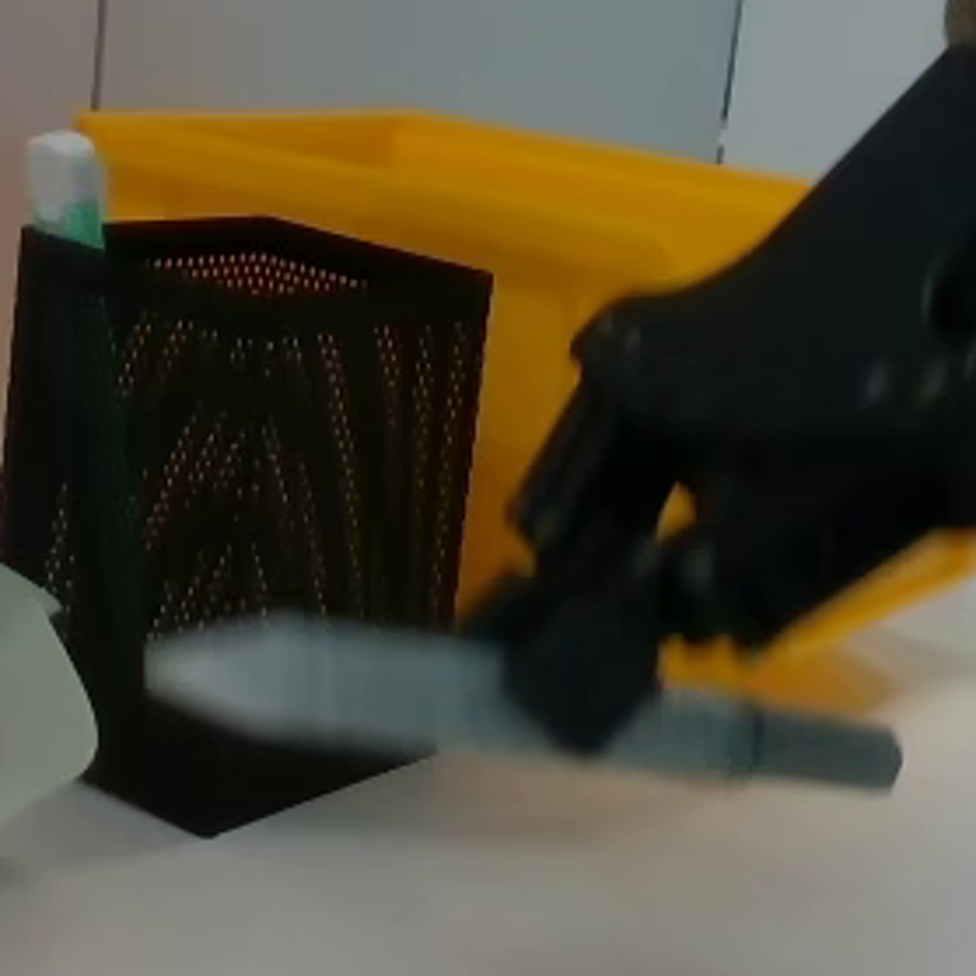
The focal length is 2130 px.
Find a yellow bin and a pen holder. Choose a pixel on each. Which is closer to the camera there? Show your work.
Yellow bin: at (571, 225), depth ≈ 47.4 cm
Pen holder: at (239, 439), depth ≈ 41.1 cm
Depths: 41.1 < 47.4
Answer: pen holder
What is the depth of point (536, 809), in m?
0.454
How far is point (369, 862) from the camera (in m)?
0.420
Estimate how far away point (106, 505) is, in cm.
42.6
